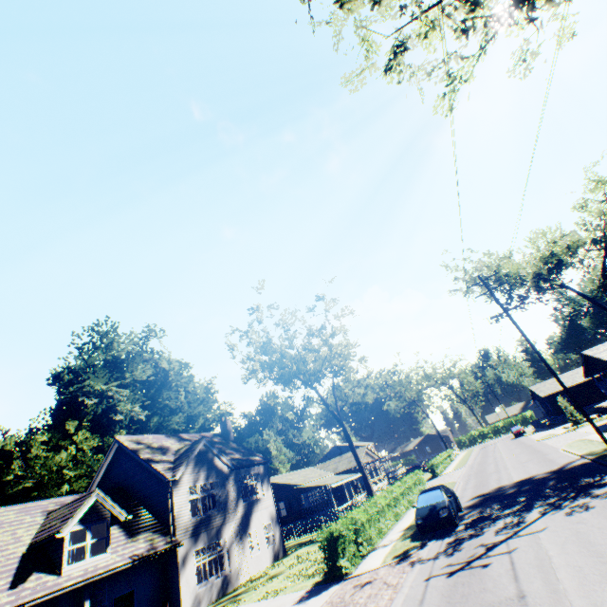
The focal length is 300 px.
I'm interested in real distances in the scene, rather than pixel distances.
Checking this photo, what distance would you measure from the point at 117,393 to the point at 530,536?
48.2 m

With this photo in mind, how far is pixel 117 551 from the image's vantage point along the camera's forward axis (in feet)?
51.4

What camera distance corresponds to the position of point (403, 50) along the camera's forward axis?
11289 mm

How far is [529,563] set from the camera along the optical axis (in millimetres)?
8688

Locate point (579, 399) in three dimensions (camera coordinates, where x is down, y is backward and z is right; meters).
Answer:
(15.44, -48.69, 44.20)

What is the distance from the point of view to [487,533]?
1233 centimetres

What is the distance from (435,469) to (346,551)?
31457 millimetres

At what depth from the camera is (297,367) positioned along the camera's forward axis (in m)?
29.9

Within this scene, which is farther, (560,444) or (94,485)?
(560,444)

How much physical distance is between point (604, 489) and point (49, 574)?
23.8 metres

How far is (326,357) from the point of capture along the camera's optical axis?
35000 millimetres

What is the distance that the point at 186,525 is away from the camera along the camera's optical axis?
18812 mm

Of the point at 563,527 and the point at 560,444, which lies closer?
the point at 563,527

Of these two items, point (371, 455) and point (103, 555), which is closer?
point (103, 555)

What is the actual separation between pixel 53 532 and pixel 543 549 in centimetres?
1956

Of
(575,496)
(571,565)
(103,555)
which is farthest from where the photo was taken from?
(103,555)

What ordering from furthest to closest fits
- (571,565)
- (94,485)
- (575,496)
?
(94,485)
(575,496)
(571,565)

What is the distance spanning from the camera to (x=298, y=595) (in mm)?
13430

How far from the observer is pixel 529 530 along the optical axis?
11.0 m

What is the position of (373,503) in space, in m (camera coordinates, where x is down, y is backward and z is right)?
(12.61, -19.17, 4.40)

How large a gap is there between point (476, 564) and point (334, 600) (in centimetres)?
534

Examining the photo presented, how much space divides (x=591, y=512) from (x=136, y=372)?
5265 centimetres

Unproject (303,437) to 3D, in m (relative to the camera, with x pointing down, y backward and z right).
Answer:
(34.30, -77.56, 0.12)
